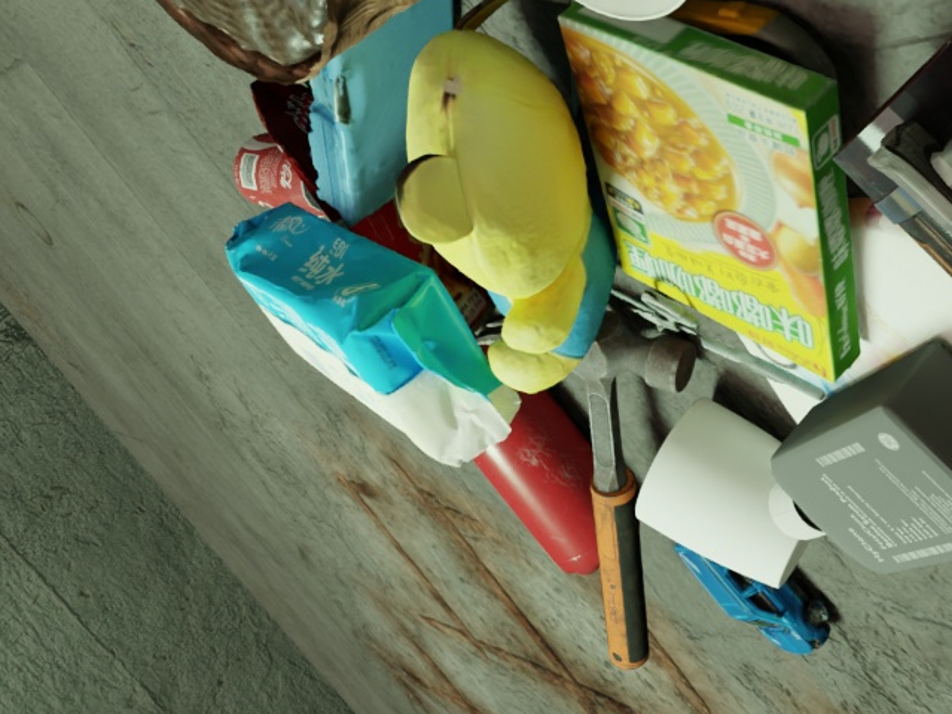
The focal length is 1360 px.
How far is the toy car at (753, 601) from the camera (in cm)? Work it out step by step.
Endpoints: (675, 546), (825, 641)
Physical size ≈ 11.7 cm
Size in pixels = √((825 − 675)² + (641 − 546)²) = 178 px
Depth = focal length × physical size ÷ size in pixels = 1360 × 11.7 ÷ 178 = 89.4 cm
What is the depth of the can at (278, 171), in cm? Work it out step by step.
Endpoints: (261, 134), (323, 217)
Physical size ≈ 7.4 cm
Size in pixels = √((323 − 261)² + (217 − 134)²) = 104 px
Depth = focal length × physical size ÷ size in pixels = 1360 × 7.4 ÷ 104 = 96.8 cm
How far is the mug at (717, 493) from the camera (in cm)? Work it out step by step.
Endpoints: (662, 443), (818, 536)
Physical size ≈ 10.5 cm
Size in pixels = √((818 − 662)² + (536 − 443)²) = 182 px
Depth = focal length × physical size ÷ size in pixels = 1360 × 10.5 ÷ 182 = 78.5 cm
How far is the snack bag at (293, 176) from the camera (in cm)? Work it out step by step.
Endpoints: (256, 81), (474, 332)
Physical size ≈ 21.2 cm
Size in pixels = √((474 − 256)² + (332 − 81)²) = 332 px
Depth = focal length × physical size ÷ size in pixels = 1360 × 21.2 ÷ 332 = 86.8 cm
